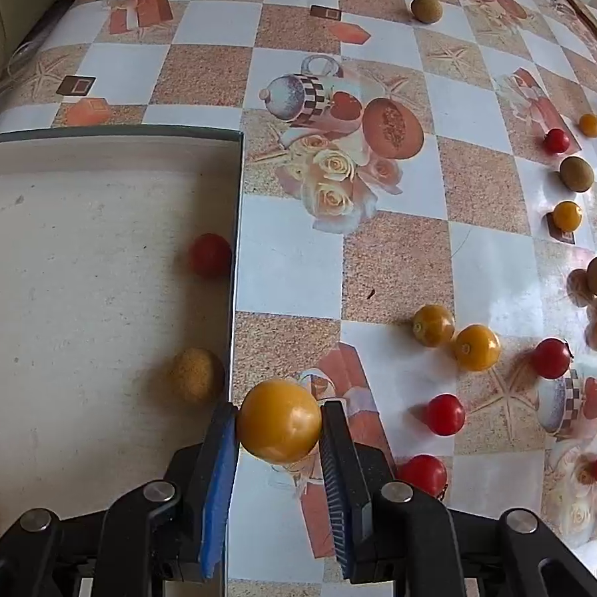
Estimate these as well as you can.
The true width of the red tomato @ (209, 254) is 21 millimetres.
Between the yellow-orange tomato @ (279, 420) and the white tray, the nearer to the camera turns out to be the yellow-orange tomato.
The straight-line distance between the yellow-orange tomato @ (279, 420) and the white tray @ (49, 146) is 194 millimetres.
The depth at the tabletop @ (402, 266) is 216 millimetres.
